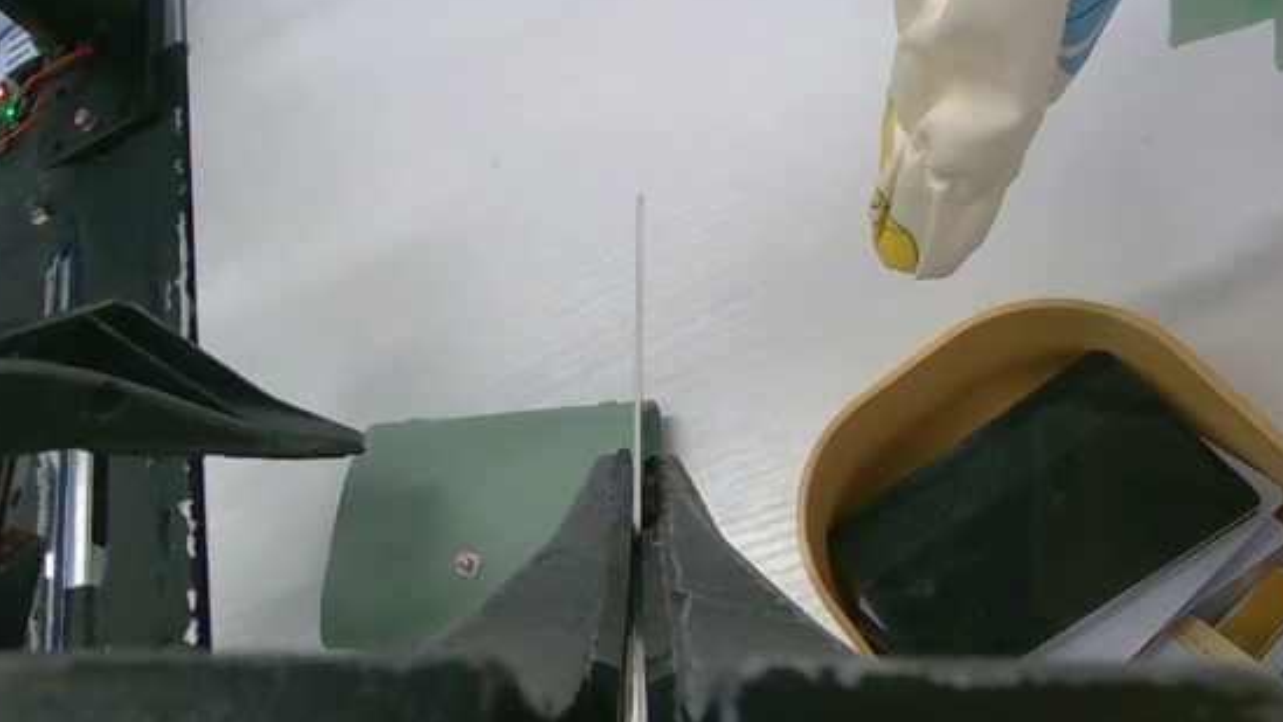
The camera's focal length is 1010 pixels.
Can I get the width of the black card at pixel [1085, 489]?
Options: 23.7 cm | 2.3 cm | 10.9 cm | 5.0 cm
5.0 cm
The black card at pixel [1085, 489] — depth?
Options: 50.9 cm | 233.6 cm | 23.8 cm | 109.1 cm
23.8 cm
The black card at pixel [1085, 489] — real length?
Options: 17.4 cm | 8.6 cm
8.6 cm
